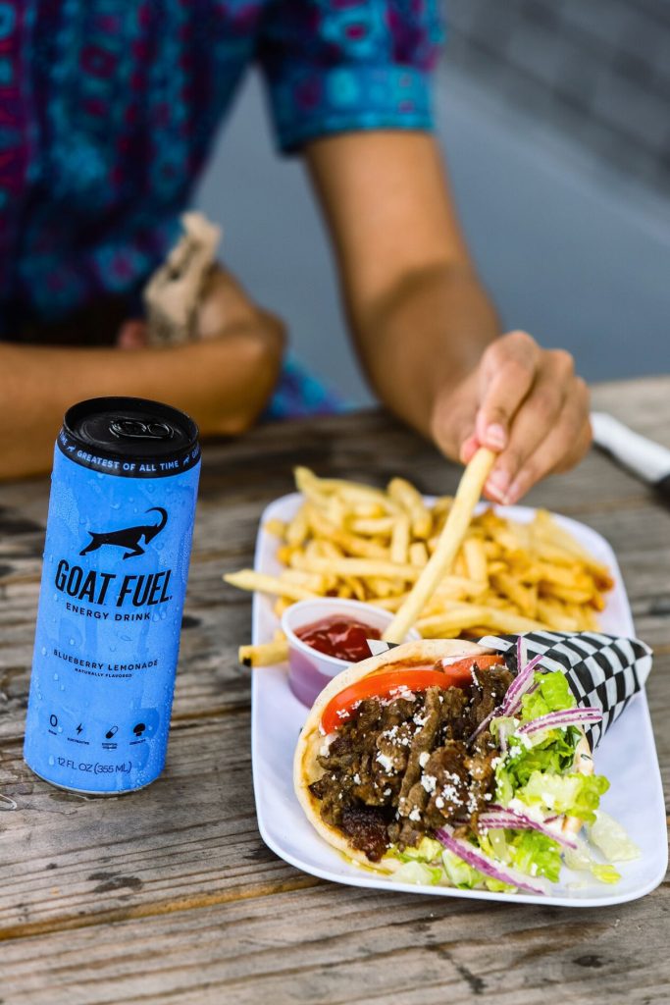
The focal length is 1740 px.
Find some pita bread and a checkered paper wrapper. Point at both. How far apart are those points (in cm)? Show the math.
Pita bread: at (318, 738), depth ≈ 71.9 cm
Checkered paper wrapper: at (582, 667), depth ≈ 74.3 cm
Difference in the image plane ≈ 11.6 cm
Depth difference = 74.3 − 71.9 = 2.4 cm
Distance = √(difference in the image plane² + depth difference²) = √(11.6² + 2.4²) = 11.8 cm
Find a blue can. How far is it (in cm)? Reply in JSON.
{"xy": [111, 594], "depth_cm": 65.8}
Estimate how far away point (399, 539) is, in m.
0.88
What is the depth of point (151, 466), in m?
0.64
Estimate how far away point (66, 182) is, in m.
1.09
